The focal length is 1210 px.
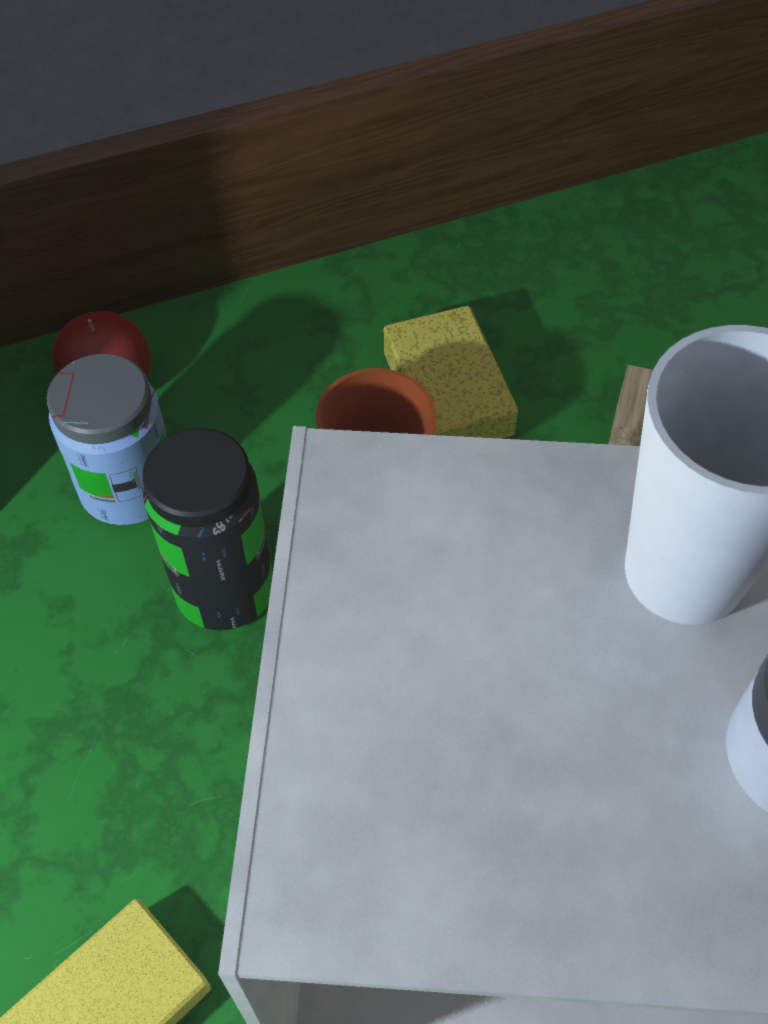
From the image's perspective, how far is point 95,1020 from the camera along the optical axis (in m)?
0.649

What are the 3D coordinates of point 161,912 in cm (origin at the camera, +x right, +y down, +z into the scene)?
(-13.0, 23.3, 70.6)

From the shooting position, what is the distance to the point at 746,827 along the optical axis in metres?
0.449

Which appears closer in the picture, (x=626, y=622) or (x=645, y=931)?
(x=645, y=931)

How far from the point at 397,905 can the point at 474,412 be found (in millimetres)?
471

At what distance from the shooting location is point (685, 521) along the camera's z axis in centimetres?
42.5

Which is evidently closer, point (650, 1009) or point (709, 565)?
point (709, 565)

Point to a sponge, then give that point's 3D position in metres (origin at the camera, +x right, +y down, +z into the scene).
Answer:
(454, 373), at (0.051, -0.100, 0.870)

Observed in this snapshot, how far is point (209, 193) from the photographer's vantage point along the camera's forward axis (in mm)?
886

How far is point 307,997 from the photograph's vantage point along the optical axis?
675 mm

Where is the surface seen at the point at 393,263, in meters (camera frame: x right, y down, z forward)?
(0.008, -0.201, 0.979)

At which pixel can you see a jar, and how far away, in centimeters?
(106, 433), 75.6 centimeters

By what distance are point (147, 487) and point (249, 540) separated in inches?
2.84

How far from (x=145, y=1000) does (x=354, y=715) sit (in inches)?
11.14

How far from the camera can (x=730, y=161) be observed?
104.0 centimetres

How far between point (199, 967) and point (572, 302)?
1.842 ft

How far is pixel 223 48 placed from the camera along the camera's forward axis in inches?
89.85

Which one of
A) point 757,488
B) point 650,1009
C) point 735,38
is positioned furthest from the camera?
point 735,38

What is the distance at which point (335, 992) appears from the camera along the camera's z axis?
0.676m
